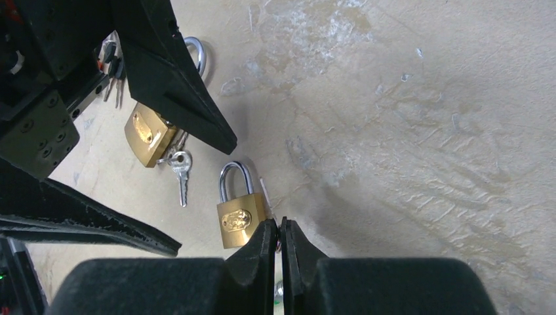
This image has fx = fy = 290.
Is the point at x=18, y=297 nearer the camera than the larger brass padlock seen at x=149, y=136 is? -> no
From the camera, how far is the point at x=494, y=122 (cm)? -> 12 centimeters
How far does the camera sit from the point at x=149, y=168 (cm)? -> 27 centimeters
